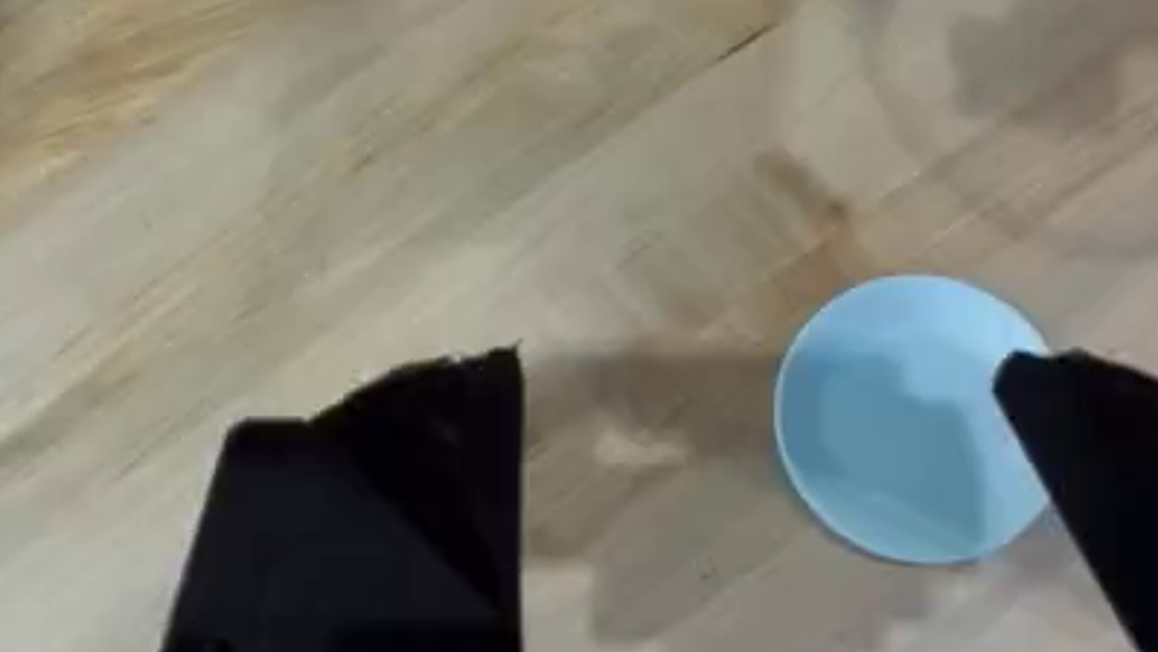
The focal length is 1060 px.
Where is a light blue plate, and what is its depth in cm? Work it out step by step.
Location: (909, 464)
Edges: (907, 277), (912, 559)
Apparent size = √((912 − 907)² + (559 − 277)²) = 282 px
Actual size ≈ 11.2 cm
Distance from the camera = focal length × actual size ÷ apparent size = 1060 × 11.2 ÷ 282 = 42.1 cm
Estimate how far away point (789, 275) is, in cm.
44.5
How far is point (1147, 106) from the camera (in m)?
0.44
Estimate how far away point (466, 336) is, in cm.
45.4
